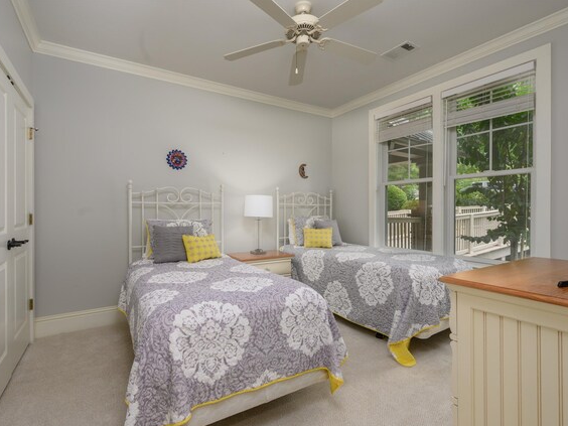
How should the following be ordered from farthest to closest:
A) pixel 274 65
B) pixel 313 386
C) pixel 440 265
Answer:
pixel 274 65 → pixel 440 265 → pixel 313 386

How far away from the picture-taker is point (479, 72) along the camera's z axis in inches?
119

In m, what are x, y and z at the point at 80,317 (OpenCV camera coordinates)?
(-2.01, 1.03, 2.94)

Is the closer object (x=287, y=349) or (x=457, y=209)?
(x=287, y=349)

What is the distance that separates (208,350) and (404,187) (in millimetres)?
3282

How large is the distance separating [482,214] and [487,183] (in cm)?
31

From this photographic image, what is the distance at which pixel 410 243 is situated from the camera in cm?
391

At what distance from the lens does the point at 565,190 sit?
98.0 inches

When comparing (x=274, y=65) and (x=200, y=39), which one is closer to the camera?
(x=200, y=39)

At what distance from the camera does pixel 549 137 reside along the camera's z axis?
8.46 feet

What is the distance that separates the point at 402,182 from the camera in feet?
12.9

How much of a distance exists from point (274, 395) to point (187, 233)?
177 centimetres

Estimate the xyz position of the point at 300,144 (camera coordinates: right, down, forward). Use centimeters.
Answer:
(24, -101, 448)

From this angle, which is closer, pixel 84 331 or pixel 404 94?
pixel 84 331

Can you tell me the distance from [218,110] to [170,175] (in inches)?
40.4

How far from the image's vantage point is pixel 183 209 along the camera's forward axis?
349 cm

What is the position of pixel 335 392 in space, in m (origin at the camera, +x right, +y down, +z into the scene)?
(0.34, 1.17, 1.97)

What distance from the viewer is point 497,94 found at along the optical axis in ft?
9.76

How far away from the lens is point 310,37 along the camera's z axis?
220cm

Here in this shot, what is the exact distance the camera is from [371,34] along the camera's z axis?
8.95 feet

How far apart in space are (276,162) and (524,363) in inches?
139

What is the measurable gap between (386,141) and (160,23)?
2953 mm

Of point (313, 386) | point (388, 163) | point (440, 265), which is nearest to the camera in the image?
point (313, 386)
